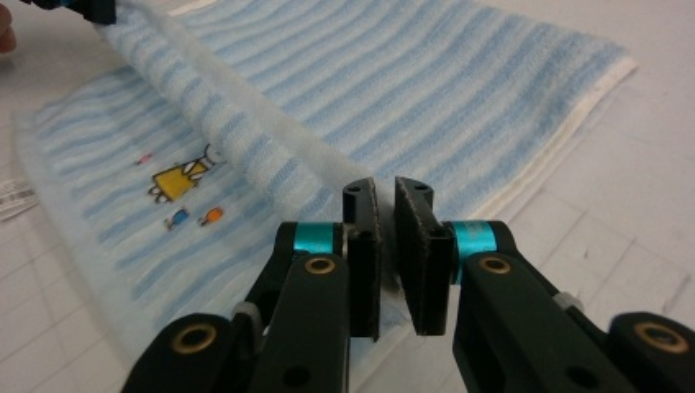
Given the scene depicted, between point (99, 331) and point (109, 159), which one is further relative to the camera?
point (109, 159)

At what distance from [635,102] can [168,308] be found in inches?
9.77

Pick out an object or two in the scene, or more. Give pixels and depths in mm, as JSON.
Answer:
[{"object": "towel", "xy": [410, 81], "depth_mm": 214}]

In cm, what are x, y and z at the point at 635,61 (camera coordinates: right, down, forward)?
(16.8, -7.9, 20.5)

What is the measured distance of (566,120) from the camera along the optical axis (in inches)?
7.04

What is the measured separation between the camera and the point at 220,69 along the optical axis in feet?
0.617

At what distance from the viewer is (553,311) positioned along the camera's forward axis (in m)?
0.056

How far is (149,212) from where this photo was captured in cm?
17.0

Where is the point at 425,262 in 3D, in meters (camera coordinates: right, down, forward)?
(0.017, 0.014, 0.076)

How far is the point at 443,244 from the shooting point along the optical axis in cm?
7.6

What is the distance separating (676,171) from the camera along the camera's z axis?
15.9 cm

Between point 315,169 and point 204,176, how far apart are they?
0.072 meters

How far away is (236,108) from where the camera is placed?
0.175 metres

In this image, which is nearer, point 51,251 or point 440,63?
point 51,251

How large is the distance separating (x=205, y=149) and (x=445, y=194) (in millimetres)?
127

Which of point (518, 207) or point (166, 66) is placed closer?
point (518, 207)

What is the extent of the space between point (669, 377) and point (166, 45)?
0.238m

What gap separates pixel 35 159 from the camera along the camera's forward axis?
0.647ft
